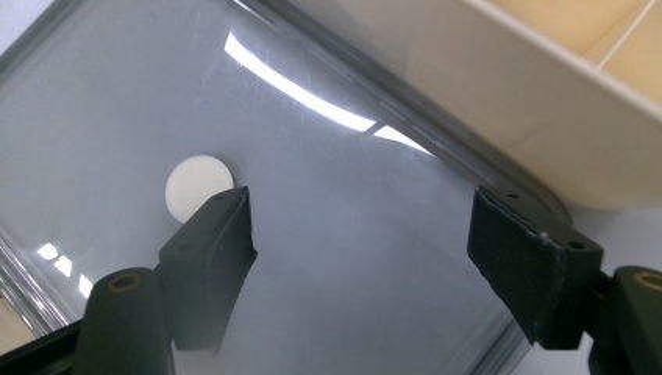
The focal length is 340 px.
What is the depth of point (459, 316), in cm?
14.6
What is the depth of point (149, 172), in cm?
17.6
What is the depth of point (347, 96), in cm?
17.0
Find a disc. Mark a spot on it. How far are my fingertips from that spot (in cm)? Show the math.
Where the fingertips would meet: pixel (357, 206), depth ≈ 11.2 cm
Disc: pixel (197, 186), depth ≈ 16.7 cm
Forward = object depth - fingertip depth = 16.7 - 11.2 = 5.5 cm
Right of the fingertips ≈ -7.5 cm
Down from the fingertips ≈ -0.7 cm
Straight-line distance = √(forward² + right² + down²) = √(5.5² + (-7.5)² + (-0.7)²) = 9.3 cm
